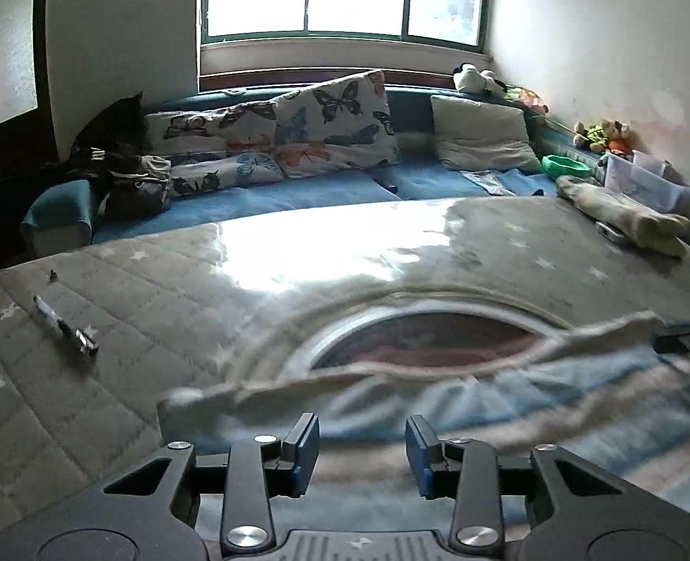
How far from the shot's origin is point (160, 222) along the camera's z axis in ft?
3.963

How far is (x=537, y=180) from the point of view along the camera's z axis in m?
1.678

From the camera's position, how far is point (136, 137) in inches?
57.23

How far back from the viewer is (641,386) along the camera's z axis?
8.31 inches

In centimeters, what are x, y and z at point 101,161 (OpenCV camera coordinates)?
(-86.3, -44.9, 116.8)

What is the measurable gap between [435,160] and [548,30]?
51.75 inches

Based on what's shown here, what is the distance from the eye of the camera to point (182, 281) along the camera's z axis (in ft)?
1.107

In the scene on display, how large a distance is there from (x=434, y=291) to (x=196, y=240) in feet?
0.836

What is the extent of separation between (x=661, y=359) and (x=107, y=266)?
521mm

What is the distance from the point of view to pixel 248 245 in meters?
0.397

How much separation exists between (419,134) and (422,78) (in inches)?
22.61

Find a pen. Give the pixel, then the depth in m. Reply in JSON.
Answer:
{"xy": [65, 329], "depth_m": 0.263}

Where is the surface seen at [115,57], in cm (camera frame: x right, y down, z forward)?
(-107.6, -107.9, 139.8)

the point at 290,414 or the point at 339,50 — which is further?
the point at 339,50

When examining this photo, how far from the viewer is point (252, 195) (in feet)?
4.606

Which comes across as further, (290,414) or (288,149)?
(288,149)

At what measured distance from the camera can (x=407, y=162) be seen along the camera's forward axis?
183.1 cm
